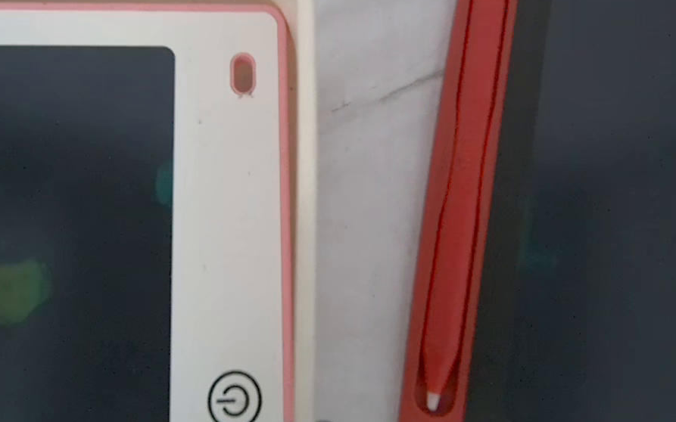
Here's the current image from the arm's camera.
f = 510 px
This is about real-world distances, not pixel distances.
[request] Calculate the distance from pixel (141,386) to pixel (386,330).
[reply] 0.062m
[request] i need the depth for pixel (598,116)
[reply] 0.137m
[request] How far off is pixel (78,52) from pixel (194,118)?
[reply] 0.032m
